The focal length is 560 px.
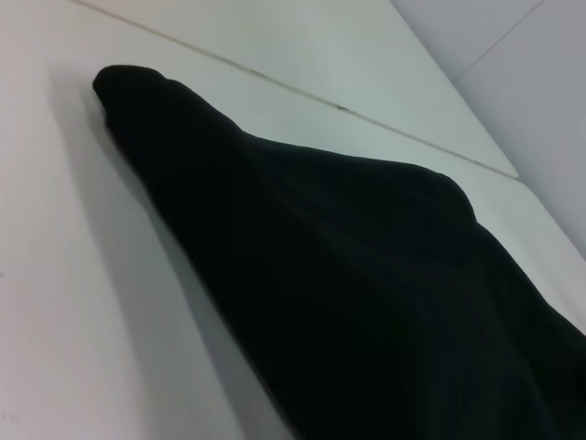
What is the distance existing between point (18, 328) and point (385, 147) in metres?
0.391

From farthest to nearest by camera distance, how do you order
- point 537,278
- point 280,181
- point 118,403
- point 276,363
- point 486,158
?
point 486,158 → point 537,278 → point 280,181 → point 276,363 → point 118,403

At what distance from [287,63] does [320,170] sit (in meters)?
0.158

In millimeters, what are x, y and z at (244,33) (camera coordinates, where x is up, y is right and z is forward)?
(150, -34, 445)

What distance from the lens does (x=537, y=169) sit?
831 millimetres

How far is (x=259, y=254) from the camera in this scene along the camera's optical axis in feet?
0.790

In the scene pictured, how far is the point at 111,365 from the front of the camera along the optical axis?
18.4 cm

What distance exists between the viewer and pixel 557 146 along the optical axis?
81.5 centimetres

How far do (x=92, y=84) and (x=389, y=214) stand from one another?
20.1 centimetres

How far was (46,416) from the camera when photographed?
16.0 cm

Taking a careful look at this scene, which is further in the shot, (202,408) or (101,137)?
(101,137)

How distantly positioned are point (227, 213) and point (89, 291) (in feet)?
0.237

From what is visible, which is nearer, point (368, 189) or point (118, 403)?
point (118, 403)

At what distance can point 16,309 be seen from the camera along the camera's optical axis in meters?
0.174

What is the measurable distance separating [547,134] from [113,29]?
2.292 ft

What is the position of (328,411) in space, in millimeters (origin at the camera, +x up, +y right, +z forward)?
(-75, 17, 222)

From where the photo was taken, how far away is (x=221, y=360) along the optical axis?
0.217 metres

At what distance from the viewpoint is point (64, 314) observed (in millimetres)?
184

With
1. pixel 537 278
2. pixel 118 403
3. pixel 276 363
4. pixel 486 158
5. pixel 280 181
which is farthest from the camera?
pixel 486 158

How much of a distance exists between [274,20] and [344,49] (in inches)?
4.95

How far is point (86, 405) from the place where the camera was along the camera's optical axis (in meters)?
0.170

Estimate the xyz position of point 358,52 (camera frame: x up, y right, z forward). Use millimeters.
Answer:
(195, 82, 643)

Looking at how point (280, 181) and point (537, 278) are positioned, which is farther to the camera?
point (537, 278)
